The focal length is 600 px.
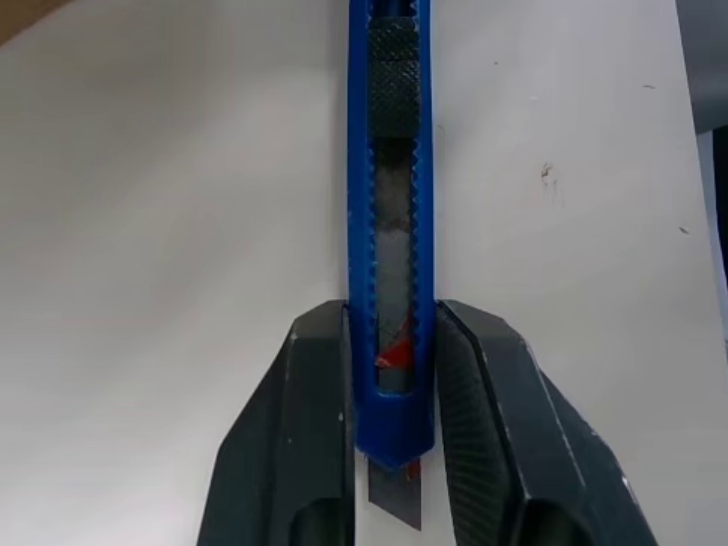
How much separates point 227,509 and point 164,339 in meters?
0.052

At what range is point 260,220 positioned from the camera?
4.19 inches

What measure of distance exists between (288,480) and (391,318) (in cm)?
4.3

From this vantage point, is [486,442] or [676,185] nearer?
[486,442]

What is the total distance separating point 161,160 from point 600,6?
3.56 inches

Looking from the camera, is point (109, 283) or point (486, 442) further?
point (109, 283)

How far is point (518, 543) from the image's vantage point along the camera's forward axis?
0.061m

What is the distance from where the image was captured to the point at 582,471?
6.2 centimetres

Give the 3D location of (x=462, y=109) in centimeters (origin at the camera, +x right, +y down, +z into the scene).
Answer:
(1.8, -3.0, 11.0)

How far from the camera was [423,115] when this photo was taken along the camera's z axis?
107mm

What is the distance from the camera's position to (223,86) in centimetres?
11.2

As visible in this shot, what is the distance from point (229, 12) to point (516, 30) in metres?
0.055

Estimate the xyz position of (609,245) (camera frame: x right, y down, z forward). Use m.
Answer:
(0.044, -0.005, 0.108)

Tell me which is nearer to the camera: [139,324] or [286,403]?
[286,403]

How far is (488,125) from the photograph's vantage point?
110 millimetres

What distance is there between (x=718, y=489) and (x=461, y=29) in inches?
3.71

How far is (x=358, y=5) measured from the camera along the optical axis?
109 millimetres

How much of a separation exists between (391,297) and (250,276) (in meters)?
0.025

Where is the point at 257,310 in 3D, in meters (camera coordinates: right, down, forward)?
(-0.019, 0.007, 0.103)

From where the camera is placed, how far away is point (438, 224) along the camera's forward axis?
0.106m

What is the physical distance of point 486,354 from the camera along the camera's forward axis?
76 millimetres
